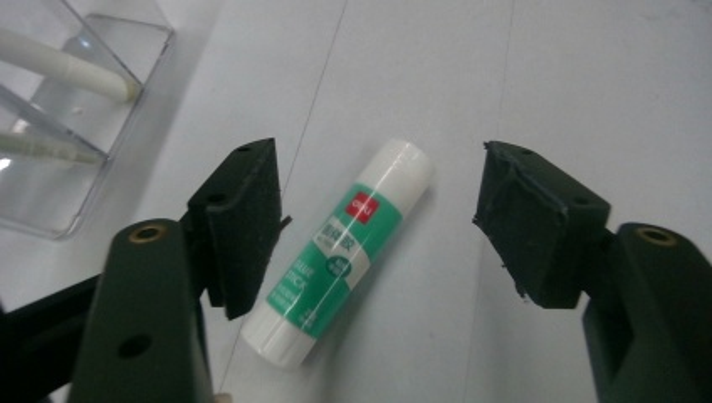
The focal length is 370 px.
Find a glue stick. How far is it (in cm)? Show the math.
Pixel: (287, 323)
Edges: (263, 355), (417, 149)
Apparent size = √((417 - 263)² + (355 - 149)²) = 257 px
Physical size ≈ 9.4 cm
Depth = focal length × physical size / apparent size = 370 × 9.4 / 257 = 13.5 cm
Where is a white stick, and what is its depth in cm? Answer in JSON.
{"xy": [26, 54], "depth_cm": 13.1}
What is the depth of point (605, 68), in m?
0.185
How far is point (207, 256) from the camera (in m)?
0.081
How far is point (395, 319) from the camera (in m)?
0.147
